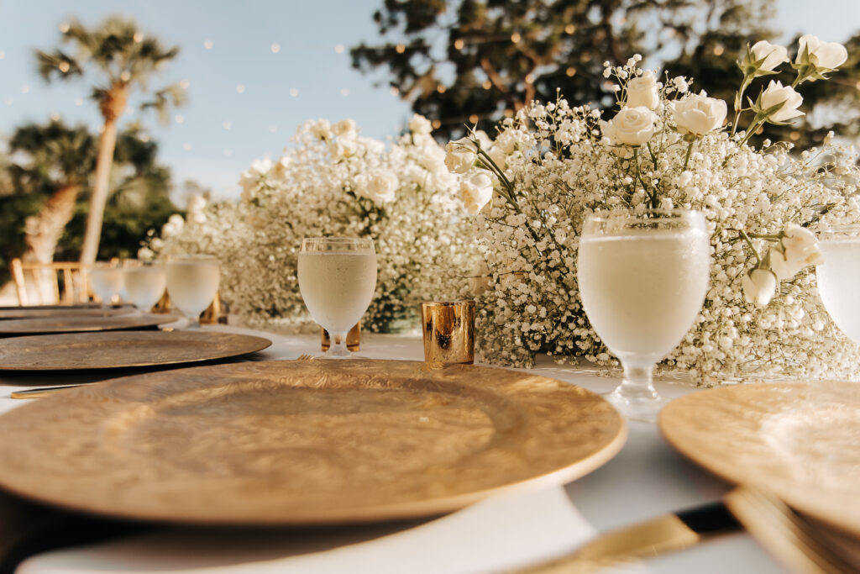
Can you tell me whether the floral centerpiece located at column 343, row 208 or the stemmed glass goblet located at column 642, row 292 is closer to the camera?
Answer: stemmed glass goblet
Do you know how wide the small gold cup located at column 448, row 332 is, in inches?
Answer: 2.0
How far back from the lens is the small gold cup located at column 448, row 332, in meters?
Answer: 0.672
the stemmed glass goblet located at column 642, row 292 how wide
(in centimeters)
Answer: 9.6
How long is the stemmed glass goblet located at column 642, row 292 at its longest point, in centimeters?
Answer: 16.1
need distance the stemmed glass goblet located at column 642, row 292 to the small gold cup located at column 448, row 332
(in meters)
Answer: 0.221
